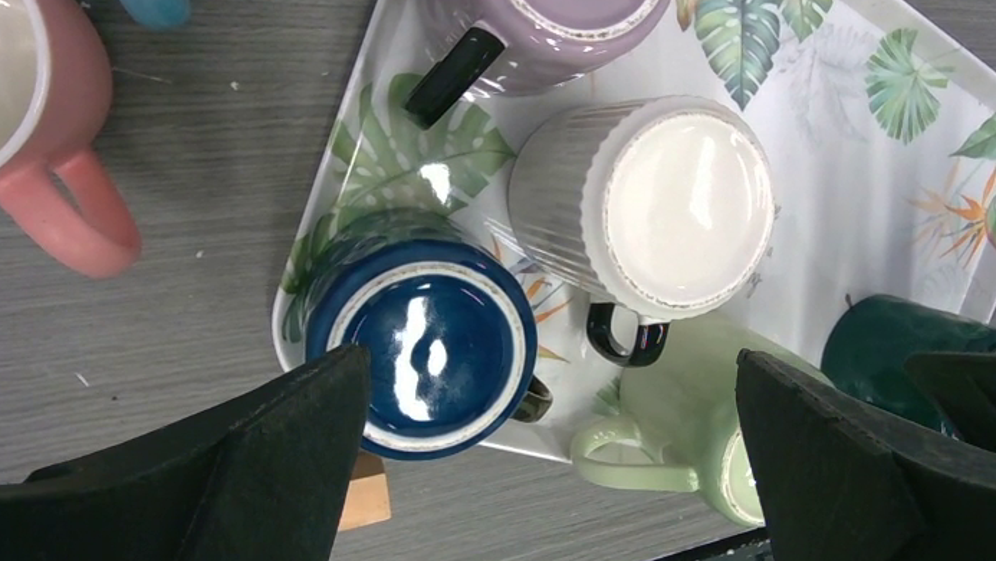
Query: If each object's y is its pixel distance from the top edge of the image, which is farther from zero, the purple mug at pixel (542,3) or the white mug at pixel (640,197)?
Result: The white mug
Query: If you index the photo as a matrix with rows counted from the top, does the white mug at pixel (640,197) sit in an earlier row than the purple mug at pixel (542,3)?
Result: No
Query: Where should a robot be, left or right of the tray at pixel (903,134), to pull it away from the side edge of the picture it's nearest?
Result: Left
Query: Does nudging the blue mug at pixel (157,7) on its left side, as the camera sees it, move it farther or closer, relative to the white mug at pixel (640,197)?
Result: Closer
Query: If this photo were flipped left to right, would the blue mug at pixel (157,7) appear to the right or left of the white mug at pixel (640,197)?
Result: Right
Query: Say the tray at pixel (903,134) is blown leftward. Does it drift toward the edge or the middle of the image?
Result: The middle
